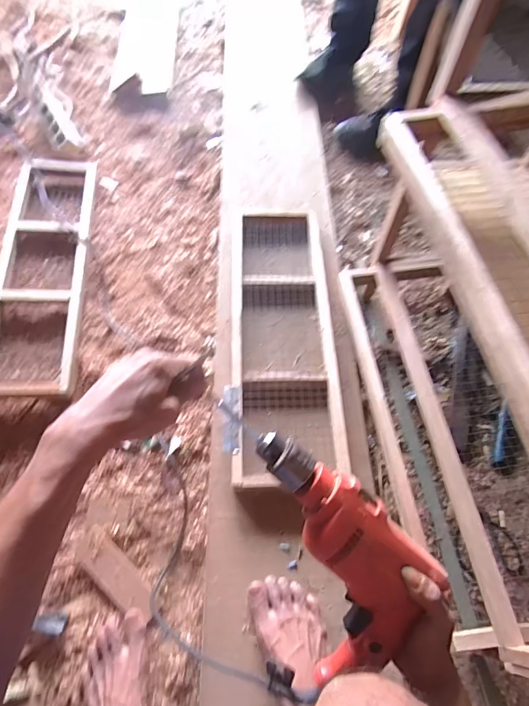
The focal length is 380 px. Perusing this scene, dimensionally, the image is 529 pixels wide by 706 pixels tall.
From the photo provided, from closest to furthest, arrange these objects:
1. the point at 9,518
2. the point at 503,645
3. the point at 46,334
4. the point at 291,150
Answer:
the point at 9,518 < the point at 503,645 < the point at 46,334 < the point at 291,150

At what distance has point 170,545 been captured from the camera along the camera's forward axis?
0.629 meters

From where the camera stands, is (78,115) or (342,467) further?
(78,115)

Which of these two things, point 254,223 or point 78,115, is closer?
point 254,223

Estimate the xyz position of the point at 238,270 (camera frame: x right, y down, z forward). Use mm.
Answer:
(-55, -173, 817)

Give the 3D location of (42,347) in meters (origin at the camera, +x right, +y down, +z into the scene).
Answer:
(-0.445, -0.010, 0.766)

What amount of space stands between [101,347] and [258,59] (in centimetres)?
119.8

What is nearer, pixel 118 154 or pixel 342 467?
pixel 342 467

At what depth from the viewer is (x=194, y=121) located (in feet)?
4.032

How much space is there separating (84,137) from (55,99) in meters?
0.144

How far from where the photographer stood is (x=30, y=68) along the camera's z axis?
132.5 centimetres

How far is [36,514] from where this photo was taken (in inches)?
10.35

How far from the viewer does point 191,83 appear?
1296mm

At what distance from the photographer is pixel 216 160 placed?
3.556 feet

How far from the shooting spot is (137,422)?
31.5 centimetres

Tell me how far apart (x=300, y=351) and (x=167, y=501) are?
0.370m

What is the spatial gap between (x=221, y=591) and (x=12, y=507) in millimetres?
386

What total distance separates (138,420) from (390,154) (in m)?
0.476

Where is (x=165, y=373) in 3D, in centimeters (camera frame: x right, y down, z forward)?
(-8.7, 1.9, 33.3)

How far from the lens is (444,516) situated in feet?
2.091

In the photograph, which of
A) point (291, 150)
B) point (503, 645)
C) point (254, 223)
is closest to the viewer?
point (503, 645)

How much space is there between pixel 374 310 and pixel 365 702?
76.5 cm

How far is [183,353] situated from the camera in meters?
0.793
